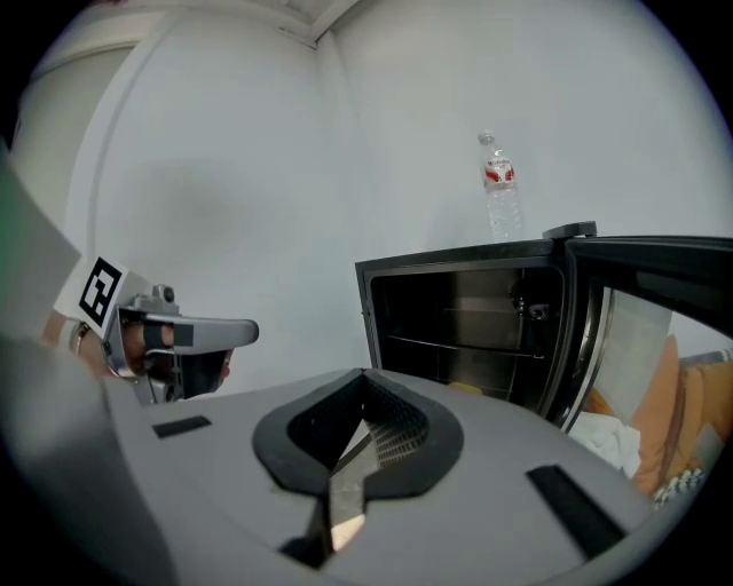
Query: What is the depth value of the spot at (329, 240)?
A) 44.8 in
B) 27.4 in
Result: B
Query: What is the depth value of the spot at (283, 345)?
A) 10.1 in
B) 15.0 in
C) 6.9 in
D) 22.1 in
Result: D
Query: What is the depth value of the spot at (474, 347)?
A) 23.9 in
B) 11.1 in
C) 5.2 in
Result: B
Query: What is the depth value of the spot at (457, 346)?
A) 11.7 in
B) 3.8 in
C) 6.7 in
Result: A
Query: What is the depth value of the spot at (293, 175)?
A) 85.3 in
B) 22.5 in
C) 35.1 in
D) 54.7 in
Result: B
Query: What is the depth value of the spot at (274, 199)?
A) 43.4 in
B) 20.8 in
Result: B
